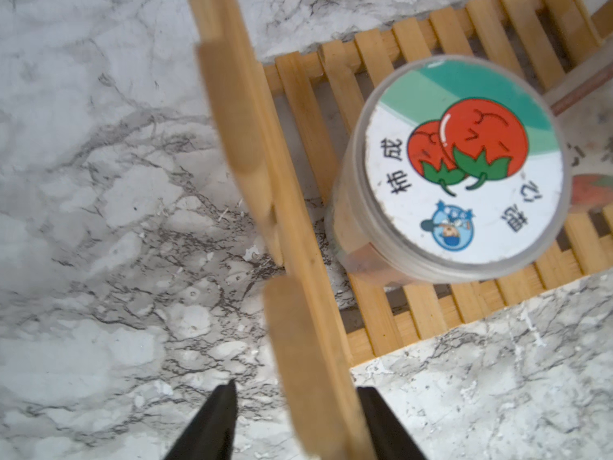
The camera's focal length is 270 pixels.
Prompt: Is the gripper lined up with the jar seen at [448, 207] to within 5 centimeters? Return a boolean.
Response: false

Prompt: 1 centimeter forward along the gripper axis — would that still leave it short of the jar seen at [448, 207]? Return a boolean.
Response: true

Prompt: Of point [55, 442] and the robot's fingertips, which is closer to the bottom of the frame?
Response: point [55, 442]

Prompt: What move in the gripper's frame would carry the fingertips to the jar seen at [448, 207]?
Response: 5.5 centimeters to the right; 5.5 centimeters up; 3.0 centimeters forward

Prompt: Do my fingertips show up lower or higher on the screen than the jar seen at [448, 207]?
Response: lower

